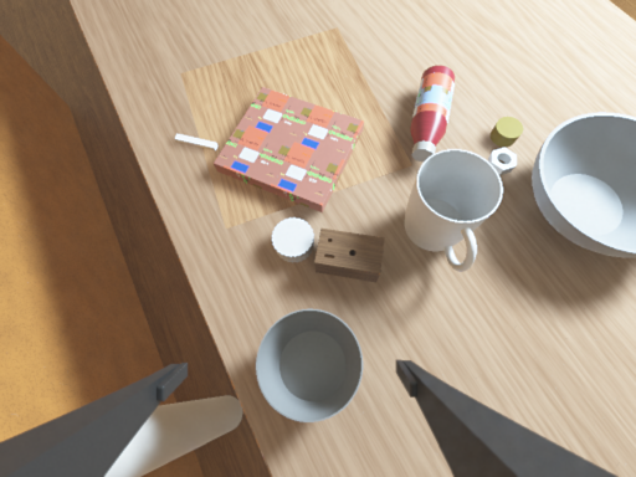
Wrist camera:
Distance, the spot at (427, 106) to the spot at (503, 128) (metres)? 0.117
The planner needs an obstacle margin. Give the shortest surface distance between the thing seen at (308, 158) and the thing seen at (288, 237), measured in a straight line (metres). 0.030
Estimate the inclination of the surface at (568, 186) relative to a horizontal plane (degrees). 0
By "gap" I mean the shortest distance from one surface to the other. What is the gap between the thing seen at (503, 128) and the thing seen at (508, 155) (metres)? 0.015
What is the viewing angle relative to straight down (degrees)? 22
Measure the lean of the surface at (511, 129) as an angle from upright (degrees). 89
